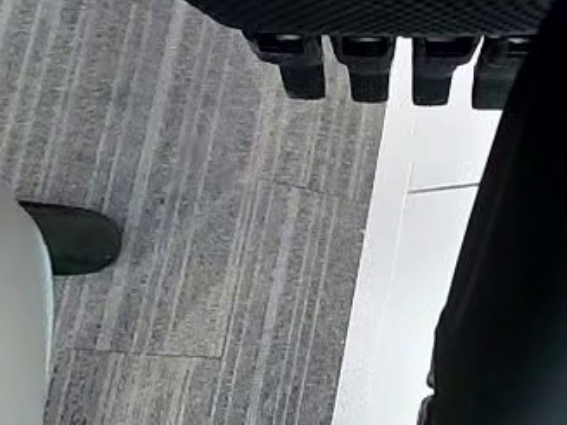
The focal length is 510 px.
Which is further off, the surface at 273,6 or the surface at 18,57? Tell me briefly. Probably the surface at 18,57.
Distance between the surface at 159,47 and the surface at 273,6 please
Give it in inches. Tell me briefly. 21.7 inches or so.
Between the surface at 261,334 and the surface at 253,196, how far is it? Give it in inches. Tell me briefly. Estimated: 6.3 inches.
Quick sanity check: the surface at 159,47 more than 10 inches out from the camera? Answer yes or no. yes
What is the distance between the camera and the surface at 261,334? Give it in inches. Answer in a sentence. It's about 24.6 inches away.
